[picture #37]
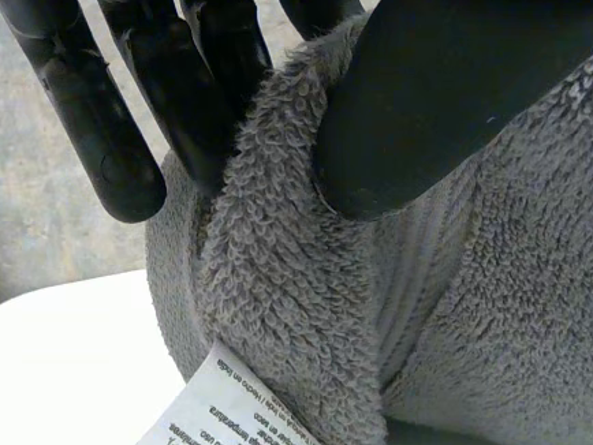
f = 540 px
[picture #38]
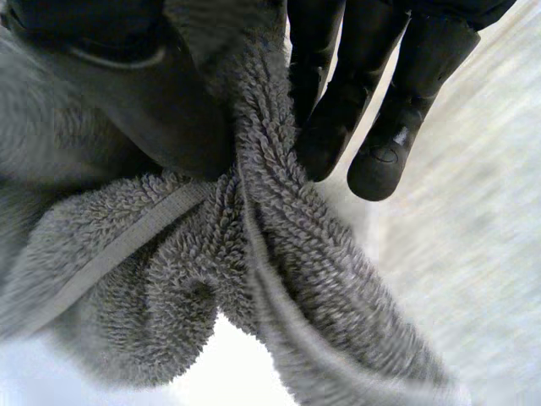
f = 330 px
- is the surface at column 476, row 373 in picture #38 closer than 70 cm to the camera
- Yes.
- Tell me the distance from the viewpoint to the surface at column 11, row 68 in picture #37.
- The depth is 59.5 cm.
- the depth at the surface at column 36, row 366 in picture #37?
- 45.2 cm from the camera.
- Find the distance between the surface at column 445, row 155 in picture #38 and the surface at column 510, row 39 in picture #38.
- Roughly 22.3 cm.
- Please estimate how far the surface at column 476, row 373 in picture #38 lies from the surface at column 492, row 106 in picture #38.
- About 43.6 cm, straight-line.
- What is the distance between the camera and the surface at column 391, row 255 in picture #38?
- Estimated at 59.1 cm.
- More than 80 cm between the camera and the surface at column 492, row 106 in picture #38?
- No.
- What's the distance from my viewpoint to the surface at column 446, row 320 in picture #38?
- The camera is 53.9 cm from the surface at column 446, row 320 in picture #38.
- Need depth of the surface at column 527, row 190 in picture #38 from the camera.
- It's about 53.0 cm away.
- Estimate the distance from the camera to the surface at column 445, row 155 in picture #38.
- About 58.7 cm from the camera.
